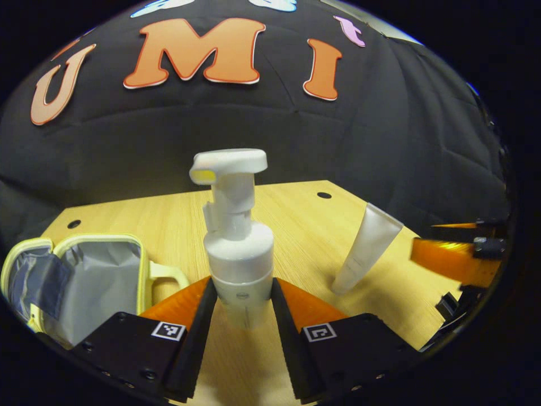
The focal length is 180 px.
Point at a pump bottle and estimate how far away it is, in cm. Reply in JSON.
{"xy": [238, 248], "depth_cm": 10.1}
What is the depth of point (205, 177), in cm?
8.7
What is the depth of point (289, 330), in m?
0.072
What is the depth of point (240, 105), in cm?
45.5
